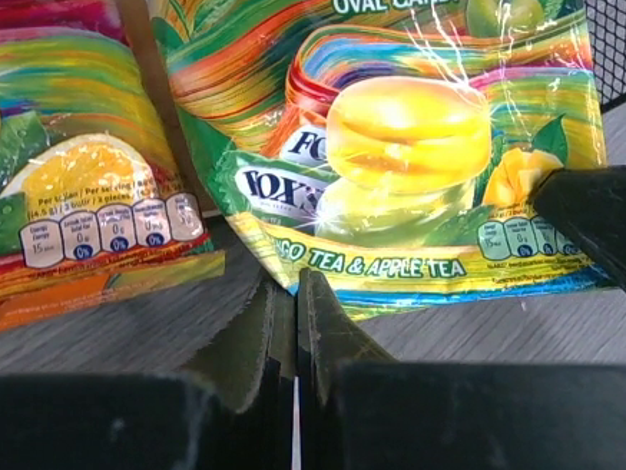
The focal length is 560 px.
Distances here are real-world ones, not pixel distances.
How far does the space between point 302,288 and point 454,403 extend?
0.09 meters

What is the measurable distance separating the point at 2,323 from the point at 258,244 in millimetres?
60

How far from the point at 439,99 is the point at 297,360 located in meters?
0.08

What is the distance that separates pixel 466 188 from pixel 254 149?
61 mm

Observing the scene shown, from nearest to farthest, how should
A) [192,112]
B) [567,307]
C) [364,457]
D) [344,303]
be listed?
[364,457]
[192,112]
[344,303]
[567,307]

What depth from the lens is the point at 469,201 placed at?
0.16 m

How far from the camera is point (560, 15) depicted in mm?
152

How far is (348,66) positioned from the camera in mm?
134

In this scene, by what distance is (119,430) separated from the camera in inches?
1.27

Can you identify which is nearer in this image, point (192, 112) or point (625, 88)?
point (192, 112)

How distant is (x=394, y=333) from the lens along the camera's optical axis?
0.657 feet

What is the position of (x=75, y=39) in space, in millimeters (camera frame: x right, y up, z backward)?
(-55, 45, -127)

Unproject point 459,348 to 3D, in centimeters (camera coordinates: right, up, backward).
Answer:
(5.4, -4.2, -20.9)

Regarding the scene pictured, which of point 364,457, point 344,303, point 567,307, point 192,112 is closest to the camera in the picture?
point 364,457

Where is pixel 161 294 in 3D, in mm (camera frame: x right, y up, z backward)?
(-46, -18, -172)

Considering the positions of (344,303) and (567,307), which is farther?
(567,307)

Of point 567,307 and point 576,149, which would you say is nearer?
point 576,149

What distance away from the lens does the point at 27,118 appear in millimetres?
120

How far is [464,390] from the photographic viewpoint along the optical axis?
3.4cm

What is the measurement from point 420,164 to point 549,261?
0.175ft

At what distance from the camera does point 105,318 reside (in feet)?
0.54

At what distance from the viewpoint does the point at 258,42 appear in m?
0.13
